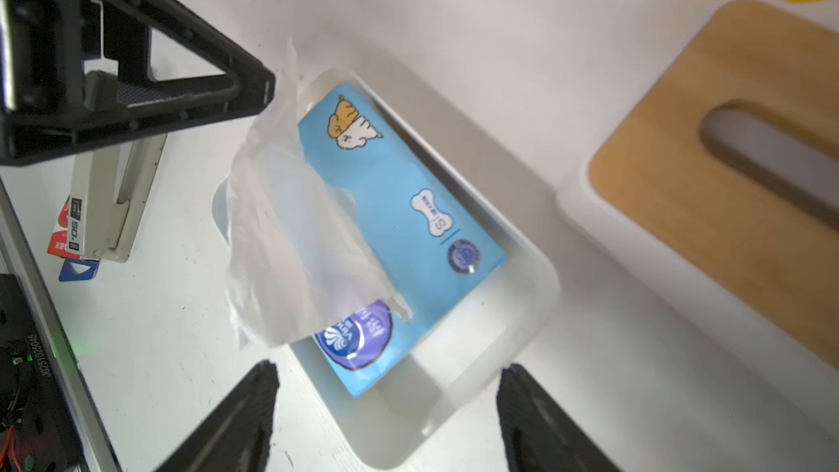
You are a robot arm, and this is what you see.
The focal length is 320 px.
Along the tool's pointing axis, how far past the tip is the blue tissue pack at (437,253)?
0.063 m.
So if I just push forward from here, do I pass within 0.04 m of the blue tissue pack at (437,253)? (yes/no)
Yes.
